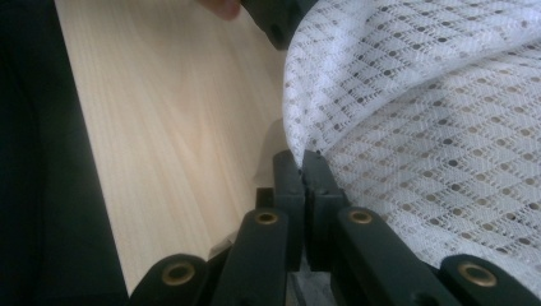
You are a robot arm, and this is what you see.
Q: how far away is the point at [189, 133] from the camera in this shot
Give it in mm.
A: 183 mm
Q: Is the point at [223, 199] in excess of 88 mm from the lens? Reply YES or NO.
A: YES
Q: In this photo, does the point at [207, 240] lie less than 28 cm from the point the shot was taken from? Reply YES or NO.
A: YES
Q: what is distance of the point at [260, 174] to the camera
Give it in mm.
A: 178 mm
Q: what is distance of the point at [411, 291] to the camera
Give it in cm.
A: 4.7 cm
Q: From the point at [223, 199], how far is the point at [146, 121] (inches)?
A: 2.9 in
